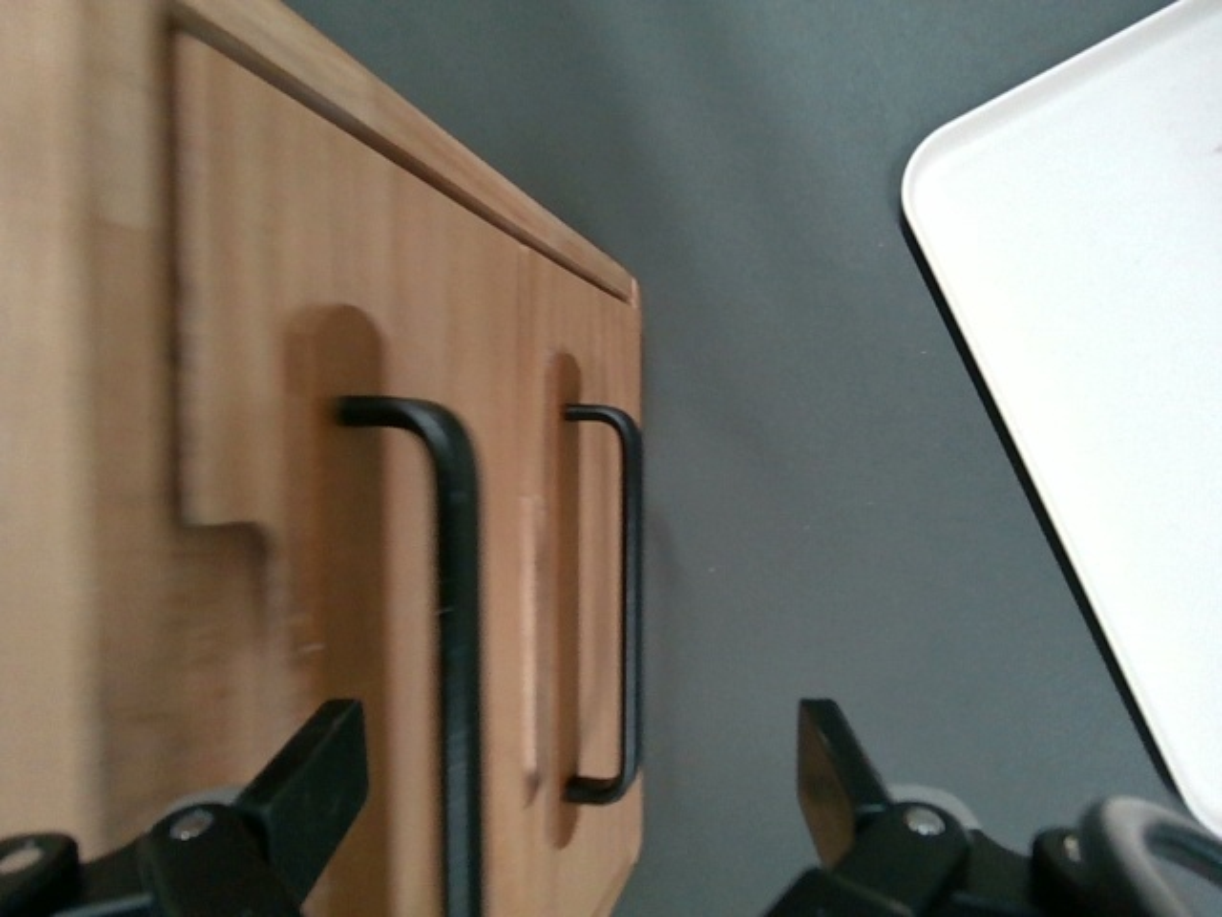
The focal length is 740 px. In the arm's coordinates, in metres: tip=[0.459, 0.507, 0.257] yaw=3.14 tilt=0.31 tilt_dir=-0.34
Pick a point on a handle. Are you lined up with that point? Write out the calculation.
Handle: pixel (587, 791)
Spot straight below the gripper: (745, 541)
Error right in the image: about -0.053 m
Error up in the image: about -0.093 m
Image right, in the arm's axes = (cos(yaw), sin(yaw)) = (cos(3.14), sin(3.14)) = (-1.000, 0.002)
Image up, in the arm's axes = (-sin(yaw), cos(yaw)) = (-0.002, -1.000)
Move = error right * image right + error up * image up = -0.053 * (-1.000, 0.002) + (-0.093) * (-0.002, -1.000) = (0.053, 0.093) m
Target = tip + move = (0.459, 0.507) + (0.053, 0.093) = (0.512, 0.600) m
Distance to move = sqrt(0.053^2 + 0.093^2) = 0.107 m
Lined up (within 0.02 m)? 0.107 >= 0.02, so no
